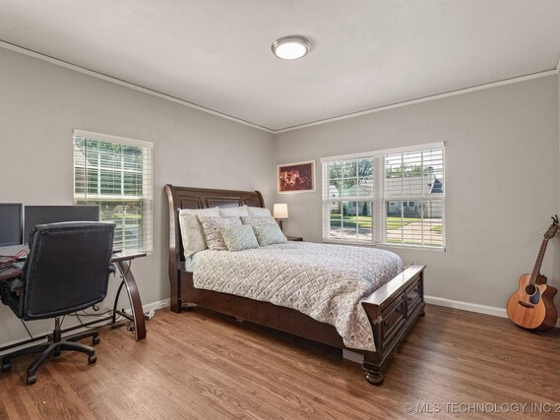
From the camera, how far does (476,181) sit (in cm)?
347

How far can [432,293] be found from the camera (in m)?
3.77

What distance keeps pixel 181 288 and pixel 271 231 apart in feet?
4.13

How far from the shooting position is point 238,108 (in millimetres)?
4109

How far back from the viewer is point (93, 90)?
9.67 ft

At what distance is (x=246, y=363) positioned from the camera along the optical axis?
2.30 meters

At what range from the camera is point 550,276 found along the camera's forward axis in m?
3.08

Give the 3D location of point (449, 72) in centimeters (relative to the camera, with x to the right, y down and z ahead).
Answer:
(172, -140, 309)

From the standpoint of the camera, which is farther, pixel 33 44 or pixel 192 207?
pixel 192 207

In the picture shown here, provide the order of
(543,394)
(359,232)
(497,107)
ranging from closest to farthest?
(543,394), (497,107), (359,232)

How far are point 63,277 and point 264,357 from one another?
5.26 feet

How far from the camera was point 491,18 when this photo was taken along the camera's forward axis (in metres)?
2.24

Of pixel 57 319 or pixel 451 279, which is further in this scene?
pixel 451 279

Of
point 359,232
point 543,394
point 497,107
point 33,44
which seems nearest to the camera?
point 543,394

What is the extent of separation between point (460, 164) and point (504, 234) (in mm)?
896

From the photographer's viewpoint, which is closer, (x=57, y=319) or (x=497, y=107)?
(x=57, y=319)

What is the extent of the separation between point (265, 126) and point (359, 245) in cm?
248

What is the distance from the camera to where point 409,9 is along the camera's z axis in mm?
2106

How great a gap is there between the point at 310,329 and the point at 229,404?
0.84 meters

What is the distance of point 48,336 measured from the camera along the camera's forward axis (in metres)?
2.37

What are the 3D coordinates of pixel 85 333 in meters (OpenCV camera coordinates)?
(-1.70, 1.08, 2.52)

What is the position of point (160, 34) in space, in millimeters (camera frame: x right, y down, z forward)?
(-953, -1397, 2331)

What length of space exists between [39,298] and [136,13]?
209 centimetres
